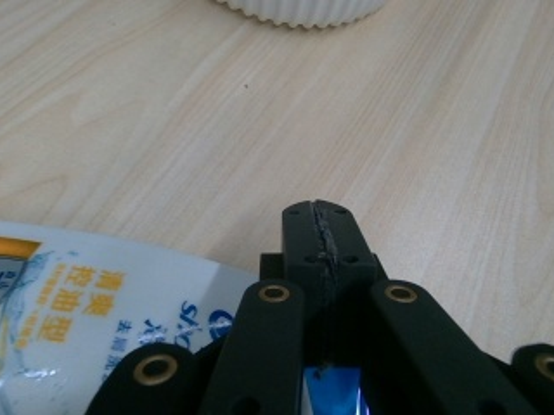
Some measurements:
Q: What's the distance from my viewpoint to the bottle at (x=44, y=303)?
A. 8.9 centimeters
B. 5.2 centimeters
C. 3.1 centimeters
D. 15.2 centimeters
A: A.
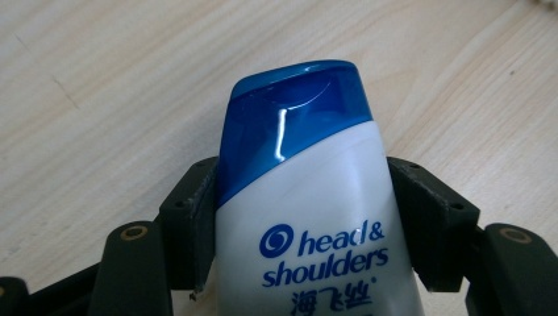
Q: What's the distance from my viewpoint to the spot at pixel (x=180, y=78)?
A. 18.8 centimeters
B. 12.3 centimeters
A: B.
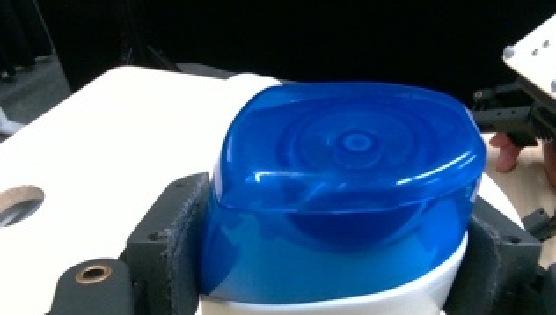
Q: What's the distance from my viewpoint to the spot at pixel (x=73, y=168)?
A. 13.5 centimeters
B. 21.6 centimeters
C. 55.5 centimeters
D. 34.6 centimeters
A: D.
